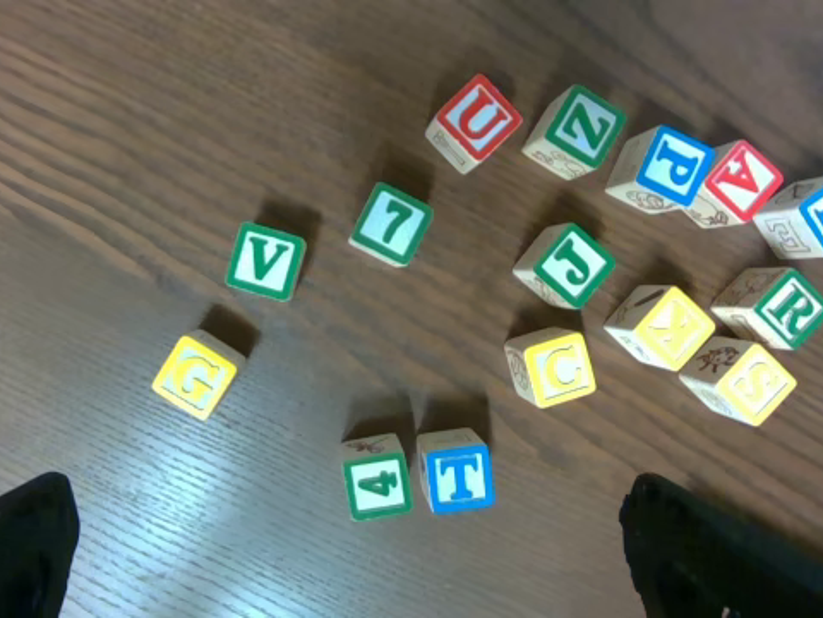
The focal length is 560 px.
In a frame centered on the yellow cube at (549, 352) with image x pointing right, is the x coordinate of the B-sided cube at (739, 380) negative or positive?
Positive
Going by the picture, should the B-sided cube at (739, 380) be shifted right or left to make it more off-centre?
Right
